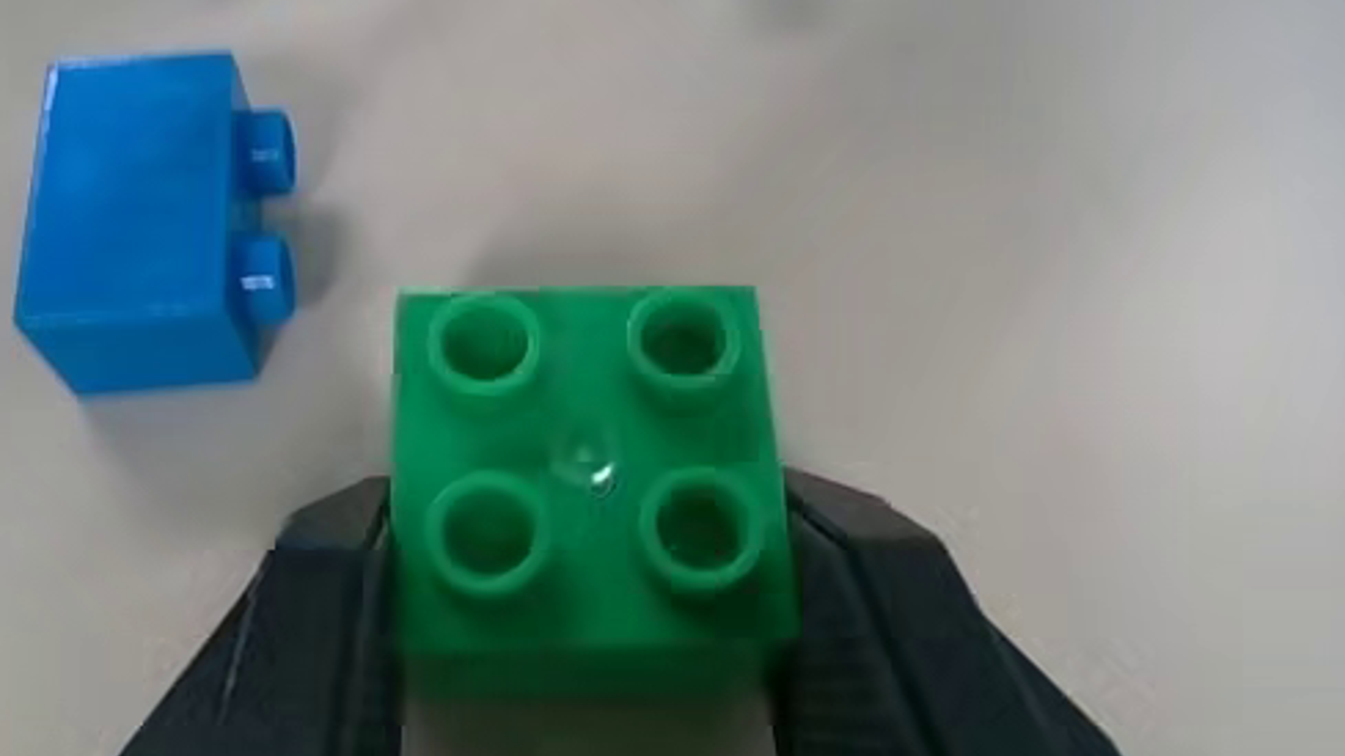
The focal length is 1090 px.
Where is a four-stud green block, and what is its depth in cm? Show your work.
Pixel: (587, 471)
Edges: (594, 287), (594, 694)
Size in the image = 694 − 287 = 407 px
True size ≈ 3.3 cm
Depth = focal length × true size / size in the image = 1090 × 3.3 / 407 = 8.8 cm
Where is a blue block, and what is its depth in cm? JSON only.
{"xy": [158, 224], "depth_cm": 10.2}
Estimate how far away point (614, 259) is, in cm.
11.9
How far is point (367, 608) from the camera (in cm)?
7.0
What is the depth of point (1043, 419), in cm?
10.7
